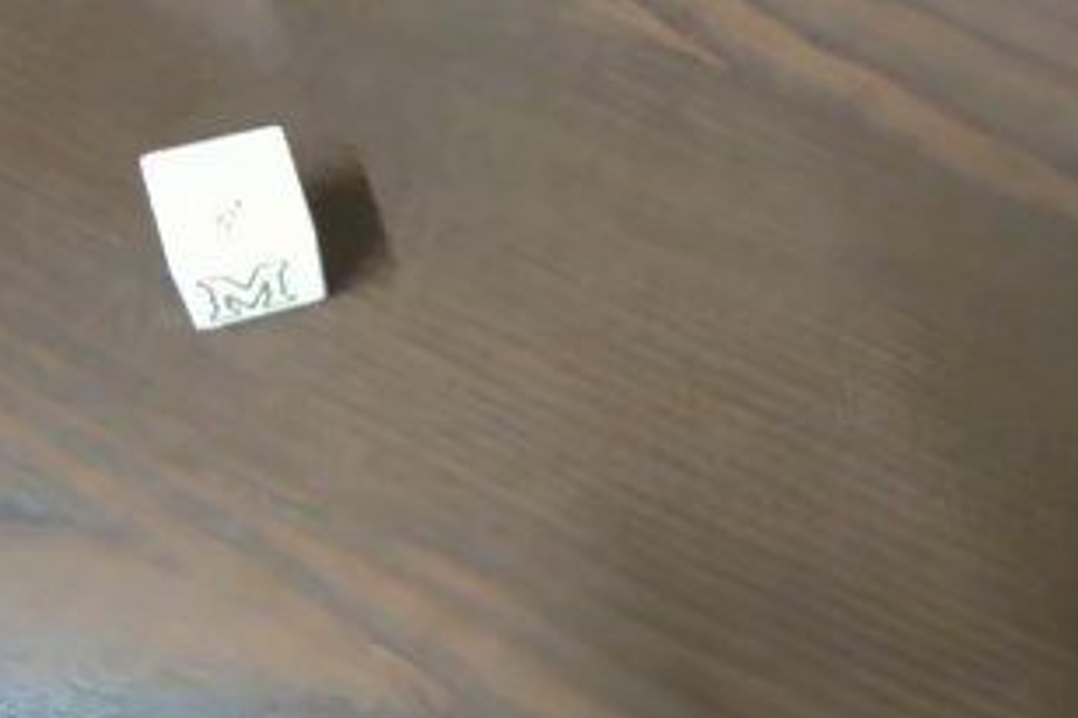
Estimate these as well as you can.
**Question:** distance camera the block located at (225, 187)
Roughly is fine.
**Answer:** It's roughly 24 centimetres from the lens.

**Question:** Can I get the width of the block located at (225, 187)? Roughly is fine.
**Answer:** 3 centimetres, roughly.

